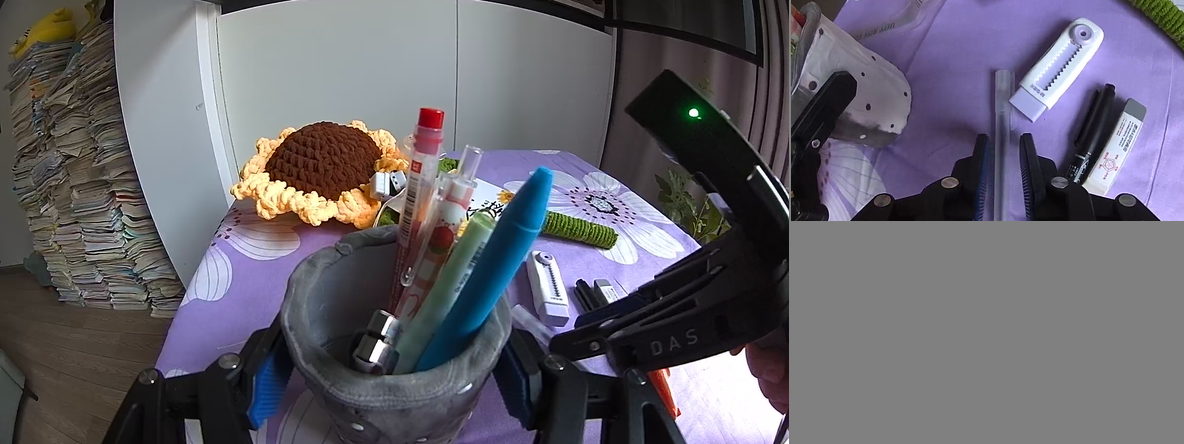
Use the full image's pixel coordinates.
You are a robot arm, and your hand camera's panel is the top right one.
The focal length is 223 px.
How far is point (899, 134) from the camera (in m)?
0.150
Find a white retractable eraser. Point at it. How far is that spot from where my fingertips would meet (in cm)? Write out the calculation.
Where the fingertips would meet: at (1007, 143), depth ≈ 12.9 cm
White retractable eraser: at (1056, 70), depth ≈ 13.4 cm
Forward = object depth − fingertip depth = 13.4 − 12.9 = 0.5 cm
Right of the fingertips ≈ 3.0 cm
Down from the fingertips ≈ -4.4 cm
Total distance = √(forward² + right² + down²) = √(0.5² + 3.0² + (-4.4)²) = 5.3 cm
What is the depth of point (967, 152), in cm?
13.7
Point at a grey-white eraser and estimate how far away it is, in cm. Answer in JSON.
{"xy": [1120, 145], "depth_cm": 11.1}
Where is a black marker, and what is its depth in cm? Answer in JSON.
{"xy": [1090, 131], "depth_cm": 11.9}
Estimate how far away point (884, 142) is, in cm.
14.4
